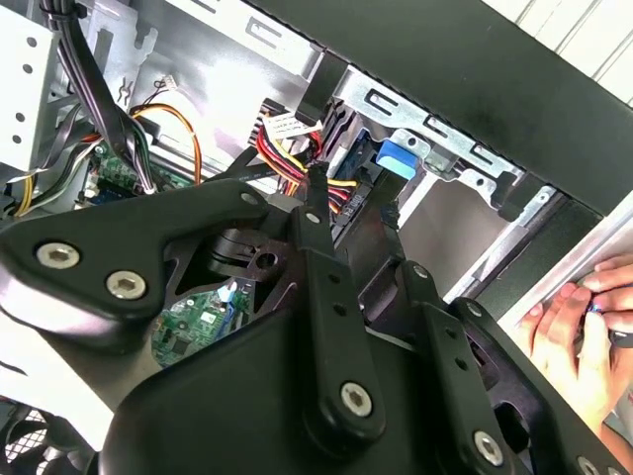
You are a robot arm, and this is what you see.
Distance of pixel (124, 75) from the lens? Tell me briefly.
Close to 24.0 cm.
is pixel (425, 189) closer than 34 cm to the camera
Yes
What's the distance to pixel (329, 257) from the camera position? Answer in a sentence.
It's 9.8 cm away.
Estimate the camera's range to pixel (496, 243). Answer in a sentence.
Pixel (496, 243) sits about 17.2 cm away.
How far off is pixel (430, 368) from whoever took this picture? Answer in a sentence.
That's 8.2 cm.
Find the distance between pixel (292, 231) and the camera. Answer in a sentence.
I'd estimate 11.0 cm.
Calculate the distance from pixel (496, 243) to pixel (124, 75). Tell me briefly.
roughly 23.2 cm
How far does pixel (459, 56) lie from the point of view of this shot? Answer in a sentence.
The depth is 12.9 cm.
